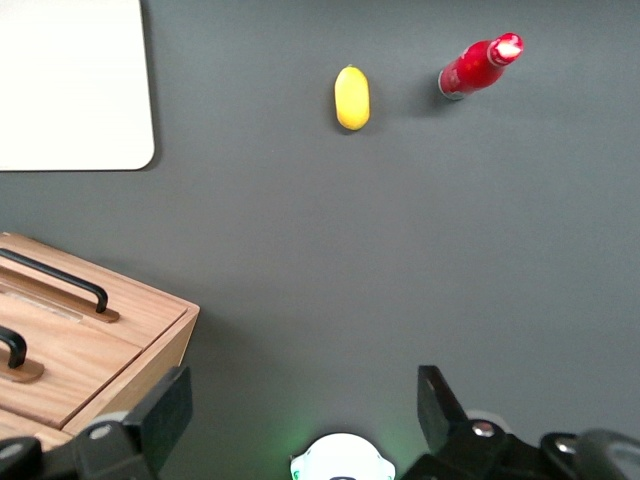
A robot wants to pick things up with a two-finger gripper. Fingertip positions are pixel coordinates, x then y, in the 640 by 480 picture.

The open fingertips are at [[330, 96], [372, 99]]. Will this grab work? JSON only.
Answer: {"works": true}

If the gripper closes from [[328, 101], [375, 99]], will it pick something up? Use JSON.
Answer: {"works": true}

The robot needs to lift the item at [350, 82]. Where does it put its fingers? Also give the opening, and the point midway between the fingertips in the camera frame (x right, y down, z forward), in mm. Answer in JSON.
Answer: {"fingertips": [[328, 102], [374, 99]], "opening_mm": 64, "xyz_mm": [38, -196, 540]}

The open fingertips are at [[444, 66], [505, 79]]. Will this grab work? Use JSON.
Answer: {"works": false, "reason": "slips"}

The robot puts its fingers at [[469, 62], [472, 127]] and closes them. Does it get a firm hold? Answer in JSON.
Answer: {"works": false, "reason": "slips"}

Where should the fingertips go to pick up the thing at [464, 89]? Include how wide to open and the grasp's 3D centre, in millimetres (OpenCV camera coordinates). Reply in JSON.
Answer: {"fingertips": [[478, 32], [501, 84]], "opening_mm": 59, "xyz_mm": [176, -193, 406]}

